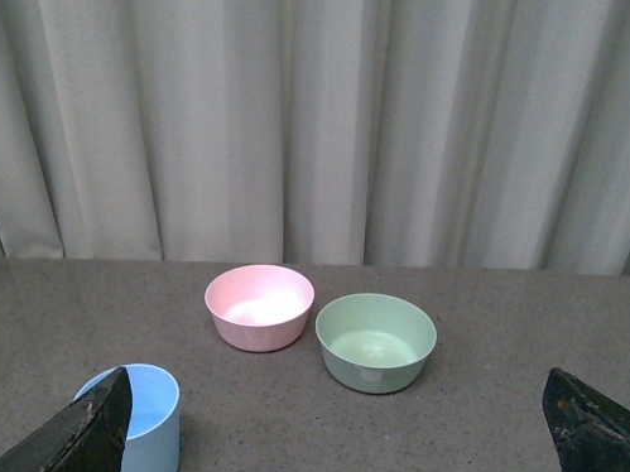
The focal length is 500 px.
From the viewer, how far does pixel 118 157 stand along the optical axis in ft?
2.020

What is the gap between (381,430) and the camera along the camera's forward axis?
1.441 feet

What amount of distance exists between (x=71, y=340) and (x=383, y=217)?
430 mm

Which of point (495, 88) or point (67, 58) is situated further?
point (495, 88)

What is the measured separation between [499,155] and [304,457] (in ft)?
1.547

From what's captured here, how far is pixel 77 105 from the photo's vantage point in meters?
0.572

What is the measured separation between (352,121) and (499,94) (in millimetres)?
192

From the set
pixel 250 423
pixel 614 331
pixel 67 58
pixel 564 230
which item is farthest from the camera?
pixel 564 230

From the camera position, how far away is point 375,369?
0.451 meters

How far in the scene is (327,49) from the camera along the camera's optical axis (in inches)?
23.10

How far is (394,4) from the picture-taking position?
0.595m

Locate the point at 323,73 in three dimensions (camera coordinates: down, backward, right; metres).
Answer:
(-0.189, -0.602, 0.009)

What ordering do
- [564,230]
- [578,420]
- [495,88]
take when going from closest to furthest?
[578,420] → [495,88] → [564,230]

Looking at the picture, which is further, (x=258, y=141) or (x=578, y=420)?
(x=258, y=141)

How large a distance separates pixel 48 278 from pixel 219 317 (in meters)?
0.289

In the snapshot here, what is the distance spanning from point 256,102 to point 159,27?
136mm

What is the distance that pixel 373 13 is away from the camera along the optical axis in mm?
564

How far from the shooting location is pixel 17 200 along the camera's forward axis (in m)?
0.631

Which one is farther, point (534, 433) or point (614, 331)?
point (614, 331)

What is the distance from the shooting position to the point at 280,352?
0.529 m

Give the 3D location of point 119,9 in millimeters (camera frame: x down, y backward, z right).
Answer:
(-247, -549, -213)

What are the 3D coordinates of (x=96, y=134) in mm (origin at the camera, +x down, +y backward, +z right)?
(-122, -595, -262)

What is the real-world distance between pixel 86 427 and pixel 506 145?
67.7 centimetres
